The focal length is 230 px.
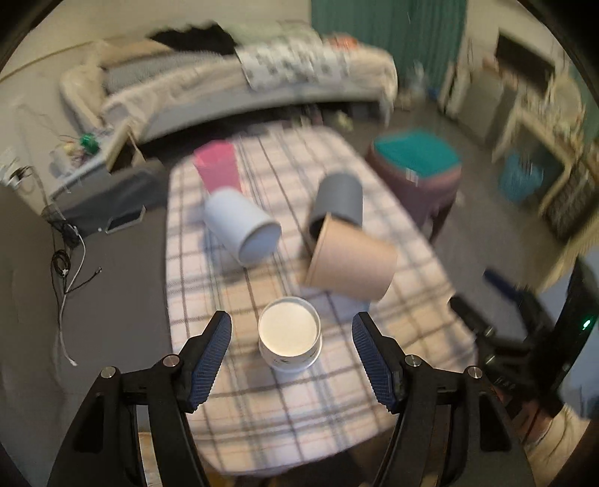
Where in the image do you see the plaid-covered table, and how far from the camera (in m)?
[300,405], 0.214 m

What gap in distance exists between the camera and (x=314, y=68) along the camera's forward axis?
1035 mm

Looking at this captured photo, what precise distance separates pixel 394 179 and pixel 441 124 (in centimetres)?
207.8

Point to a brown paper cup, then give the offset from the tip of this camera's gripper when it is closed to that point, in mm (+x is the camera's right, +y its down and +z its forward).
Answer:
[350, 259], offset (60, -32, 96)

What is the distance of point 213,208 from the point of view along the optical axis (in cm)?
28.7

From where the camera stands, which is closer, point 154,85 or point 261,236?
point 261,236

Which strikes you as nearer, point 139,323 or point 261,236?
point 261,236

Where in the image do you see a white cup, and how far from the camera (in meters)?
(242, 230), 0.259 meters

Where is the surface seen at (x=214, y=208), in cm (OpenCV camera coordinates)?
(-10.0, -6.2, 28.6)

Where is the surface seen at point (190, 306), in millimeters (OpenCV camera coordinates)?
(-131, 66, 277)

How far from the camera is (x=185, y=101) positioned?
39.12 inches

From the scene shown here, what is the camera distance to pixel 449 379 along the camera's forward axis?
0.065 metres

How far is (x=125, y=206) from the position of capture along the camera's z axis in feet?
2.054

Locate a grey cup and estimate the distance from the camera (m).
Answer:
(339, 204), 0.273 m

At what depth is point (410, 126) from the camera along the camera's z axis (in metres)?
1.557

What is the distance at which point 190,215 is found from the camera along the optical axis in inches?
14.30

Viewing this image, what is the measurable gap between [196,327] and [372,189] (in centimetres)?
35.8

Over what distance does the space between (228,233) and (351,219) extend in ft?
0.484

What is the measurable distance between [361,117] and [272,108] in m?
0.731

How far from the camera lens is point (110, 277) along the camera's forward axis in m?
0.521

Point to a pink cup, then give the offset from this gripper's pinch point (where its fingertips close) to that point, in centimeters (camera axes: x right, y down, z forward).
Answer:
(217, 169), offset (-10.3, -15.8, 16.8)

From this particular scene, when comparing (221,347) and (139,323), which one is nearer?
(221,347)
